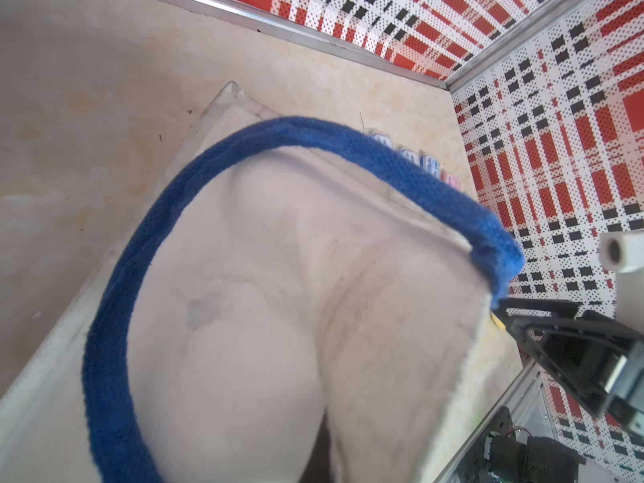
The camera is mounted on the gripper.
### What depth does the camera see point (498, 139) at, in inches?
Approx. 26.9 in

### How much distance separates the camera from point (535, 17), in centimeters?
Approx. 55.2 cm

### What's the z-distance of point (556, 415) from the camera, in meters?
Approx. 0.676 m

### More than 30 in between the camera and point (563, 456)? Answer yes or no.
No

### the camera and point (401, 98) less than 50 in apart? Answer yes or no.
Yes

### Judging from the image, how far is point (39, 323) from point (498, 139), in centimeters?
Approx. 89.3 cm

